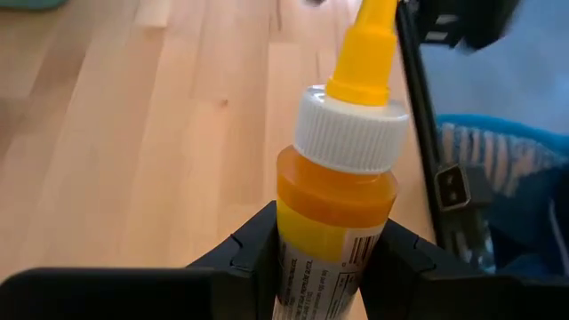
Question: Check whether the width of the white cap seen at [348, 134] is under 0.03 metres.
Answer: Yep.

